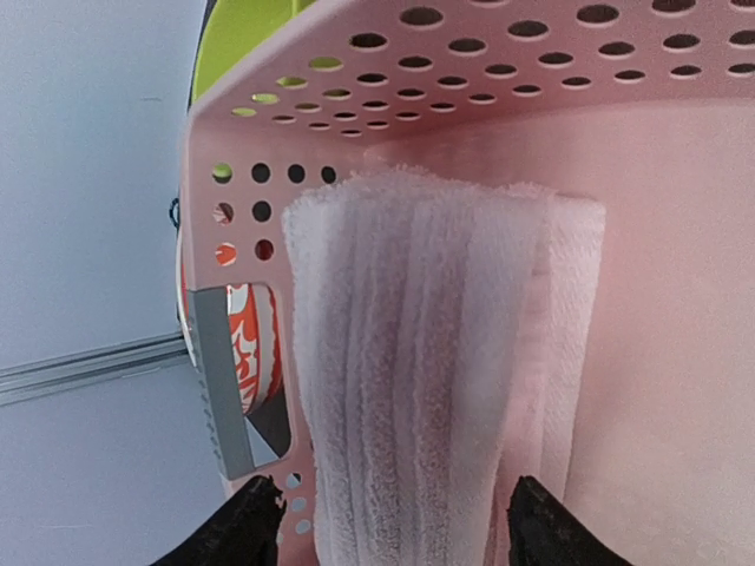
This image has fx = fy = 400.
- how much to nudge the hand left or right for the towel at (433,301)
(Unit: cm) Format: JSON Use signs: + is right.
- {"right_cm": 0.9}
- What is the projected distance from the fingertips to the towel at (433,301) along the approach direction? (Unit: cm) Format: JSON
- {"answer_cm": 1.9}
